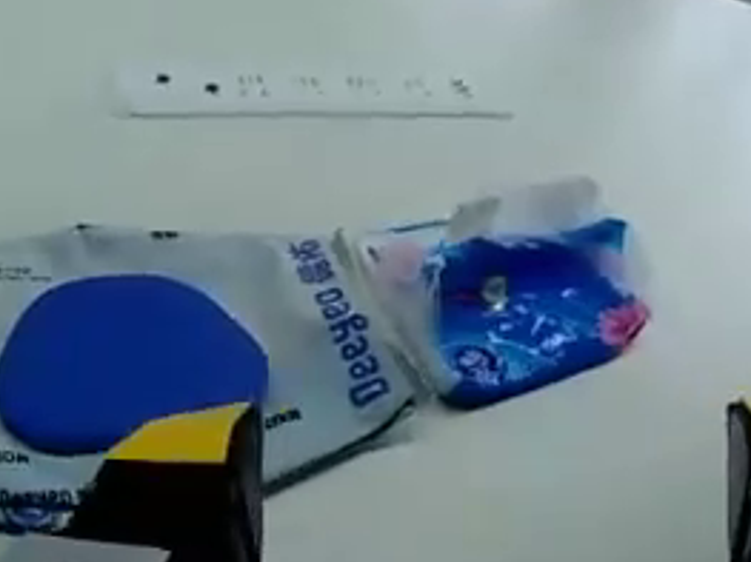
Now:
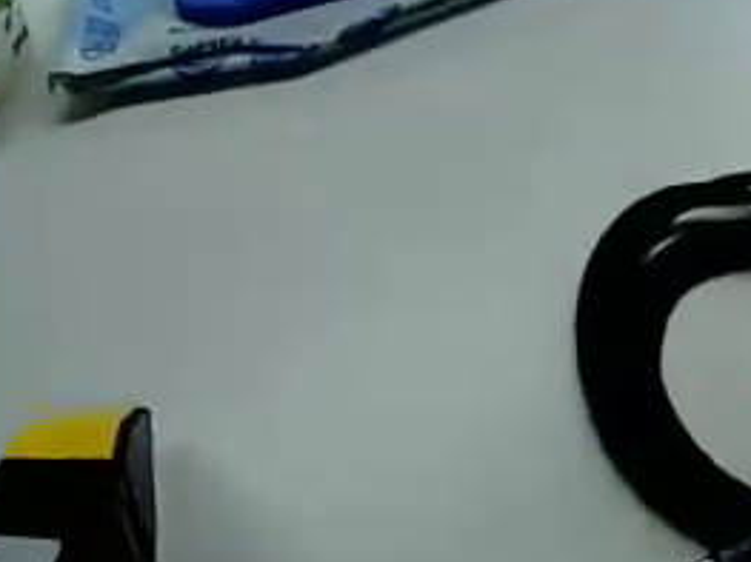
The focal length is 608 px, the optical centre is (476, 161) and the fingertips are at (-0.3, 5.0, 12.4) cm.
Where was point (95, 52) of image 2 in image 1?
out of view
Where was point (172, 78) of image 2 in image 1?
[1, 520]
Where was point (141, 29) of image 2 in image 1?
out of view
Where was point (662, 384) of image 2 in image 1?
out of view
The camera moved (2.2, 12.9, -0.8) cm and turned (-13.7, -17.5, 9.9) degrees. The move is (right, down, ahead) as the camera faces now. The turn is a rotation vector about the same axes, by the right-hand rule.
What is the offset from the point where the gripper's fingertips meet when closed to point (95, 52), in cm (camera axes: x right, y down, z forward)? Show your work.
Match in image 1: out of view, so can't triangulate
Estimated depth ~ 19.3 cm
Right of the camera ~ -14.3 cm
Down from the camera ~ -4.1 cm
Offset = (right, down, depth) - fingertips = (-14.3, -4.1, 19.3) - (-0.3, 5.0, 12.4) = (-14.0, -9.1, 6.9) cm
Between the fingers? no
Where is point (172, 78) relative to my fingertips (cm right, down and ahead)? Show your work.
Match in image 1: (1, 520)
Lens distortion: too large to triangulate
Estimated depth ~ 19.7 cm
Right of the camera ~ -10.9 cm
Down from the camera ~ -3.0 cm
Offset = (right, down, depth) - fingertips = (-10.9, -3.0, 19.7) - (-0.3, 5.0, 12.4) = (-10.6, -8.0, 7.3) cm
Between the fingers? no
